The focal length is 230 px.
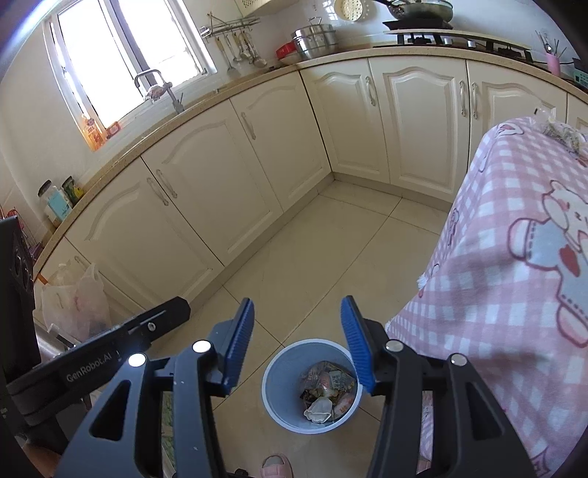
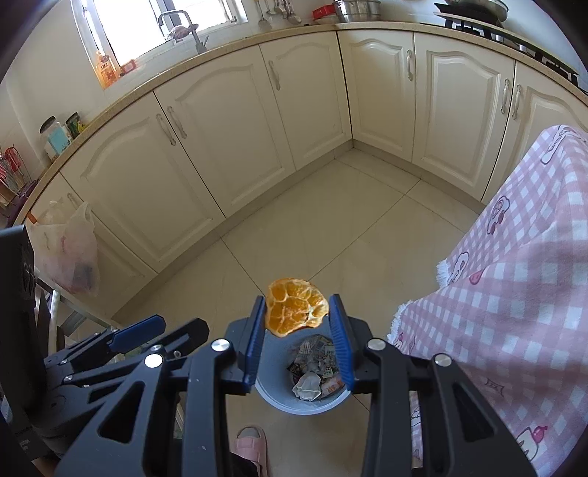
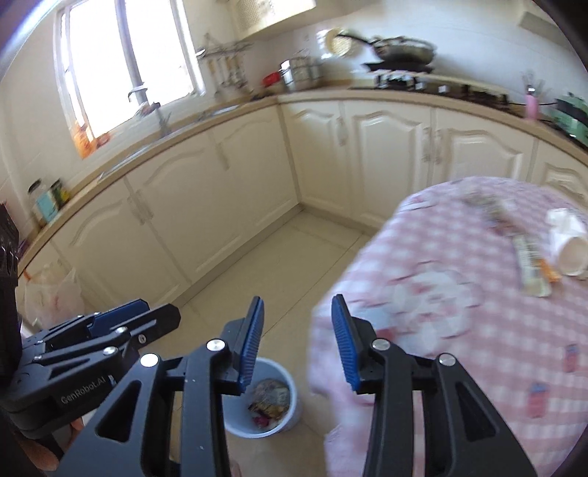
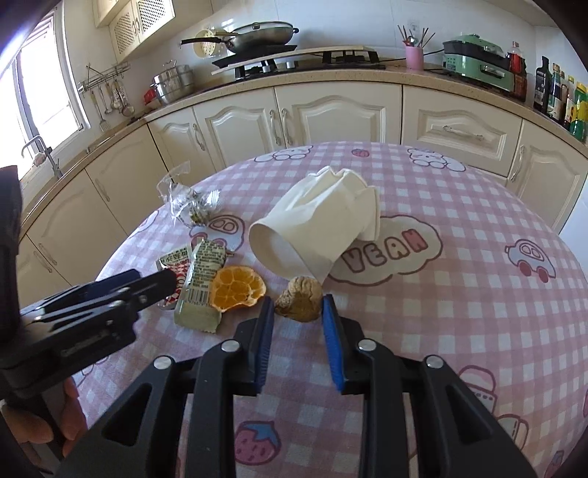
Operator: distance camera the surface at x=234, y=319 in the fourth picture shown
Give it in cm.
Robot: 14.1 cm
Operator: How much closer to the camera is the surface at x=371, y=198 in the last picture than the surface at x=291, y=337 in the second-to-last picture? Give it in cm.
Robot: 75.8 cm
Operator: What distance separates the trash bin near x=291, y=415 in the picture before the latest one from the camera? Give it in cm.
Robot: 45.4 cm
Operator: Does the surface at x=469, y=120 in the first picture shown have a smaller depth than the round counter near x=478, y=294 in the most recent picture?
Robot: No
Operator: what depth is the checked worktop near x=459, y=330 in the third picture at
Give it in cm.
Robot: 13.1 cm
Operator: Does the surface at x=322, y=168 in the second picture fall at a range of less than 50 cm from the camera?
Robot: No
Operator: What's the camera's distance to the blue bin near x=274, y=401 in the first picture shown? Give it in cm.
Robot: 48.8 cm
